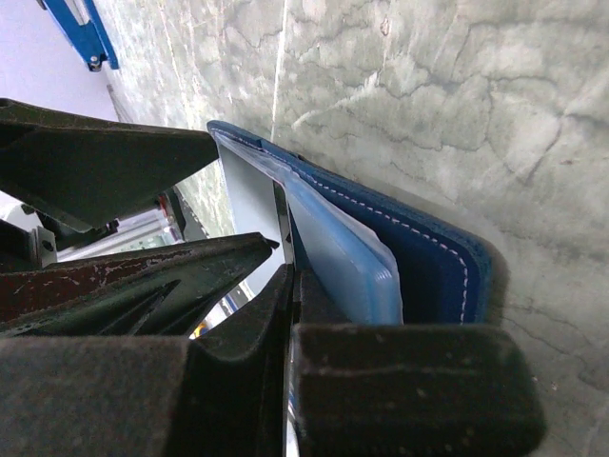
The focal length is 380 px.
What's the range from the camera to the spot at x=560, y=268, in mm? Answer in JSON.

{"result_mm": 60}

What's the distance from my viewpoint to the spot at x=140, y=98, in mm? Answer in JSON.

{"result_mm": 397}

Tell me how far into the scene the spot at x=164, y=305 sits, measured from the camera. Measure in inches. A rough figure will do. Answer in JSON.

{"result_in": 5}

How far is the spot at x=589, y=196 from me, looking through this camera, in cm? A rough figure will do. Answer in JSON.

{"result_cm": 5}

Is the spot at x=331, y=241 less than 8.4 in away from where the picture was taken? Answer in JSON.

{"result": true}

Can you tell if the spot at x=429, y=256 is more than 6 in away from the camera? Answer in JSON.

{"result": false}

